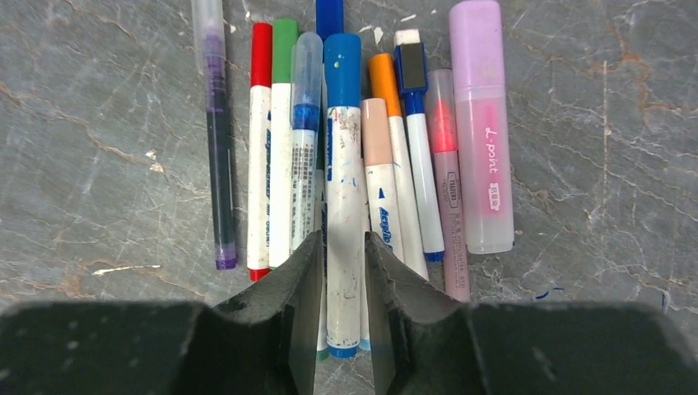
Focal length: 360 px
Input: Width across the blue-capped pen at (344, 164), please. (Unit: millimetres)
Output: 17mm
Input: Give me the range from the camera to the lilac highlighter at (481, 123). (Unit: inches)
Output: 6.4in
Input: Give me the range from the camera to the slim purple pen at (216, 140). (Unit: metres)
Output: 0.170m
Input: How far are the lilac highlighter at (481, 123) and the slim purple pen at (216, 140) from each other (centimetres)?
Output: 12.4cm
